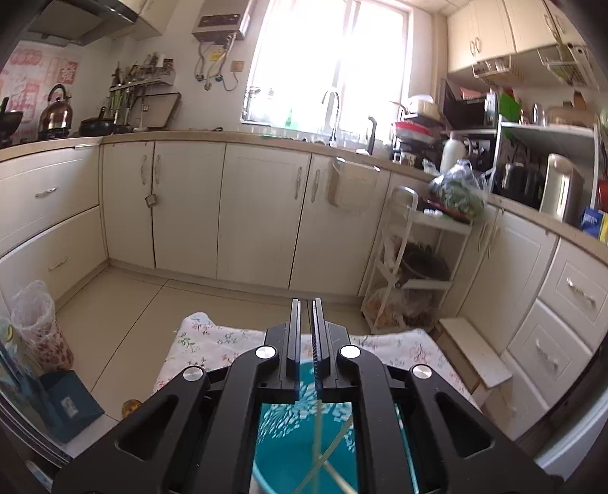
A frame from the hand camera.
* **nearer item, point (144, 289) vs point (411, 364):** point (411, 364)
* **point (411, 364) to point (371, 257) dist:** 0.80m
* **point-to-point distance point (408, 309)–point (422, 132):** 0.96m
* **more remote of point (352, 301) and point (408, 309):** point (352, 301)
